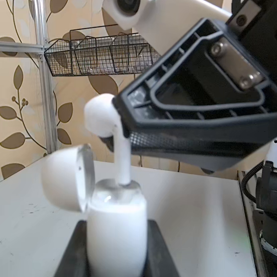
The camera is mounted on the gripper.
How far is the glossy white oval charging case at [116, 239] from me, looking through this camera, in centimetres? About 6.7 centimetres from the camera.
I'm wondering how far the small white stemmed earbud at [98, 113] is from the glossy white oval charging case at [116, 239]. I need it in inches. Best guess: 1.6 inches.
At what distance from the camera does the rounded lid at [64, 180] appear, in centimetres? Looks like 7.8 centimetres.
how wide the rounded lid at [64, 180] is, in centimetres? roughly 2.0 centimetres
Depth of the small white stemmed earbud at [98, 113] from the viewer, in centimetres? Depth: 8.6 centimetres.
